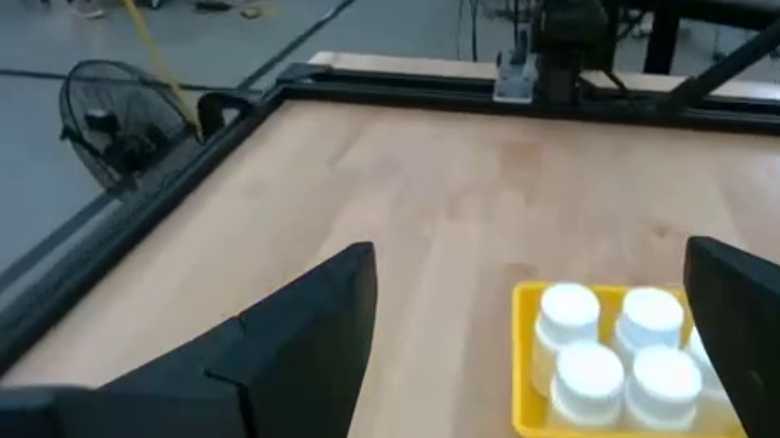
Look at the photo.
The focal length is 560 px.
Question: Do we move right or left to line up with the pill bottle at <588, 381>?
Answer: Right for the pill bottle at <588, 381>.

Question: Compute the distance along the gripper's forward axis from the finger tips to the pill bottle at <588, 381>.
Answer: About 14.7 centimeters, forward only.

